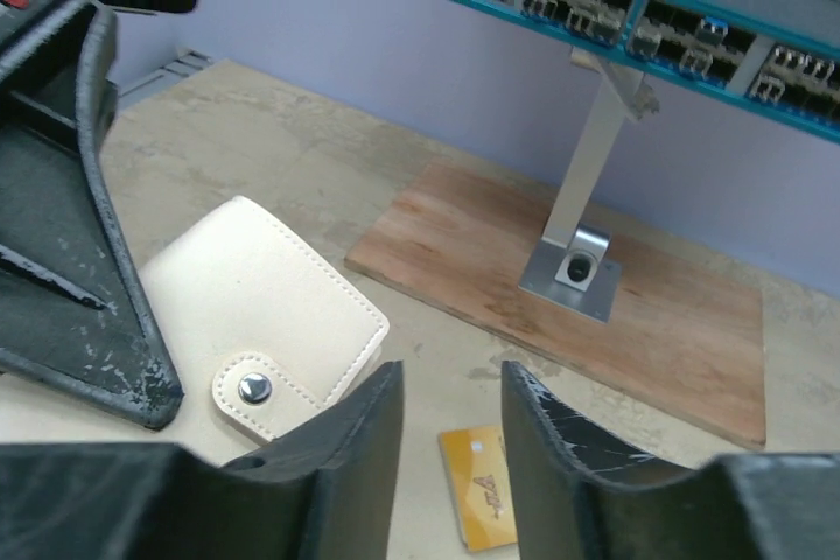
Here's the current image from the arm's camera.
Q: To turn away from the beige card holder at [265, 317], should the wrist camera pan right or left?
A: right
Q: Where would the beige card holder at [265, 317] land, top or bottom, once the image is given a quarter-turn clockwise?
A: top
